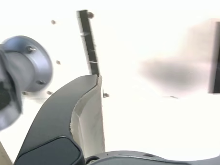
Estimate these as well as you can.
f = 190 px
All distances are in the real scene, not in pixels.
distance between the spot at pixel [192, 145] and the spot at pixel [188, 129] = 4 centimeters
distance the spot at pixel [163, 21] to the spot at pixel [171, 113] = 16 centimeters
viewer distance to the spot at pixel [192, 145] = 35 centimeters
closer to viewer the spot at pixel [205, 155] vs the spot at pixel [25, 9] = the spot at pixel [25, 9]
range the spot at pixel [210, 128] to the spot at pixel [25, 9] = 37 centimeters
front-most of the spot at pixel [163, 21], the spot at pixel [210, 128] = the spot at pixel [163, 21]
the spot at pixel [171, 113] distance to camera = 33 centimeters
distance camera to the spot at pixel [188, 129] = 34 centimeters
